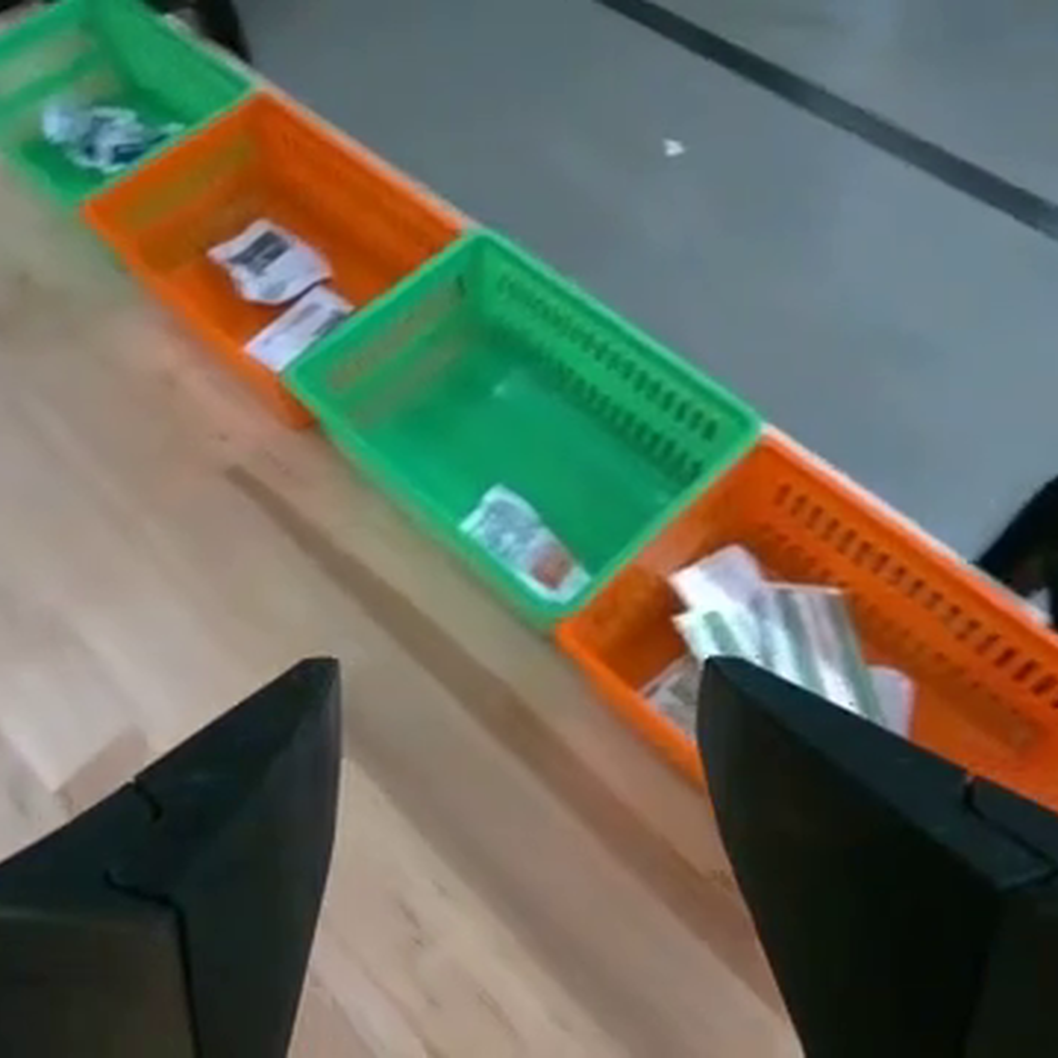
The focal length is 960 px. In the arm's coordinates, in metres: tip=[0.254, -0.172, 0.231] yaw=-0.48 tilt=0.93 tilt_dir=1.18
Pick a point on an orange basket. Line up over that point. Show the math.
Orange basket: pixel (1030, 715)
Going straight down, the gripper lands at: (558, 976)
Gap right in the picture ≈ 0.163 m
Gap up in the picture ≈ 0.076 m
Picture right, in the arm's axes = (cos(yaw), sin(yaw)) = (cos(-0.48), sin(-0.48)) = (0.887, -0.462)
Picture up, in the arm's axes = (-sin(yaw), cos(yaw)) = (0.462, 0.887)
Move = gap right × picture right + gap up × picture up = 0.163 × (0.887, -0.462) + 0.076 × (0.462, 0.887) = (0.180, -0.008) m
Goal = tip + move = (0.254, -0.172) + (0.180, -0.008) = (0.434, -0.180) m
Distance to move = √(0.180² + (-0.008)²) = 0.180 m
Lined up already (within 0.02 m)? 0.180 ≥ 0.02, so no
